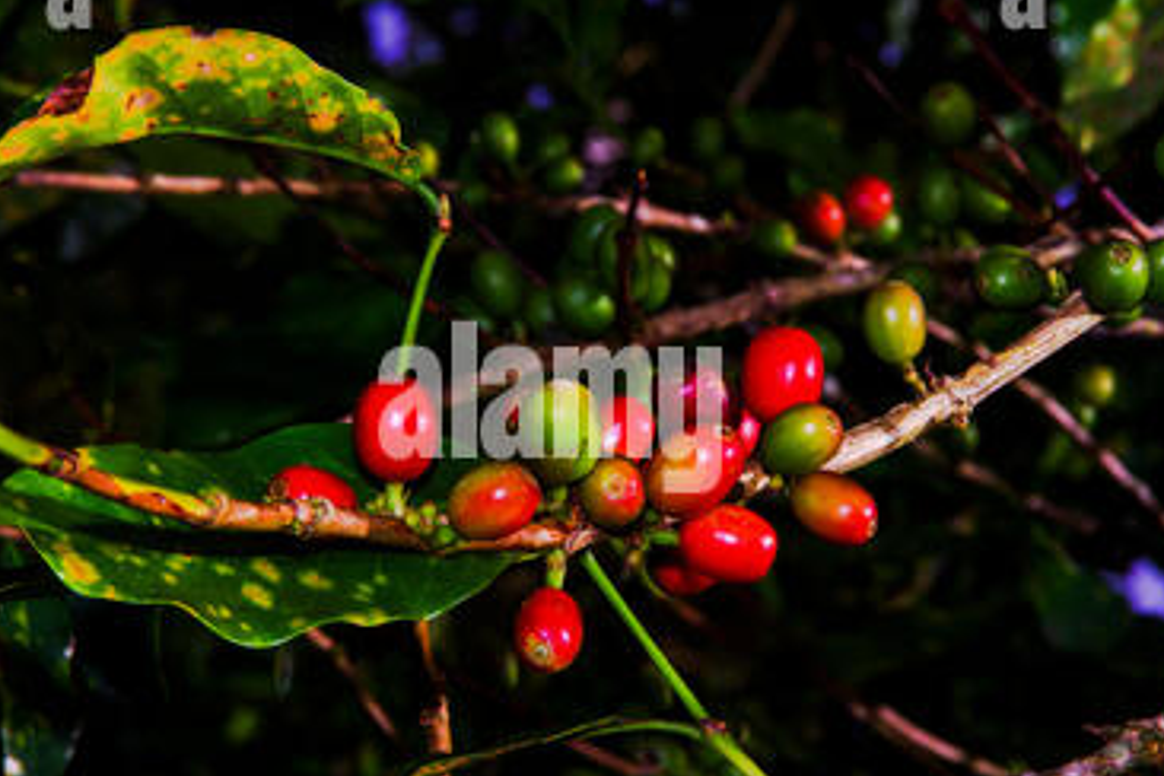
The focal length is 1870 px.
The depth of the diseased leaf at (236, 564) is 28.5 cm.
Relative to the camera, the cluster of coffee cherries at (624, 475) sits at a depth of 26.8 cm.
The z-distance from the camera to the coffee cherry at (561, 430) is 26.4 cm.
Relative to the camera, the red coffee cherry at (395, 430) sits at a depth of 28.1 cm.
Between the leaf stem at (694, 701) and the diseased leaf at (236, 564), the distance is 7.3 cm.
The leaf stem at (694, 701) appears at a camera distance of 28.7 cm.
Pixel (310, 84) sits 27.6 cm from the camera.
